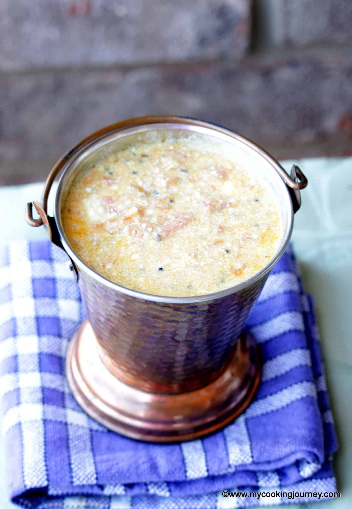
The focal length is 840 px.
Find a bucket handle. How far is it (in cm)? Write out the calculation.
Position in the image: (49, 221)
Edge pixels: (27, 203), (294, 164)
Apparent size = √((294 - 27)² + (203 - 164)²) = 270 px
True size ≈ 11.5 cm
Depth = focal length × true size / apparent size = 840 × 11.5 / 270 = 35.8 cm
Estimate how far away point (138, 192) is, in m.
0.379
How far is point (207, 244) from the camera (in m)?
0.360
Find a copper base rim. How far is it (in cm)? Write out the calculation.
Position in the image: (159, 405)
Edge pixels: (71, 389), (251, 399)
Apparent size = √((251 - 71)² + (399 - 389)²) = 180 px
True size ≈ 8.6 cm
Depth = focal length × true size / apparent size = 840 × 8.6 / 180 = 40.1 cm
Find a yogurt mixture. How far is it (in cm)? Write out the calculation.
Position in the image: (172, 218)
Edge pixels: (65, 209), (280, 226)
Apparent size = √((280 - 65)² + (226 - 209)²) = 216 px
True size ≈ 9.4 cm
Depth = focal length × true size / apparent size = 840 × 9.4 / 216 = 36.6 cm
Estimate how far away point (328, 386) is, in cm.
41.7
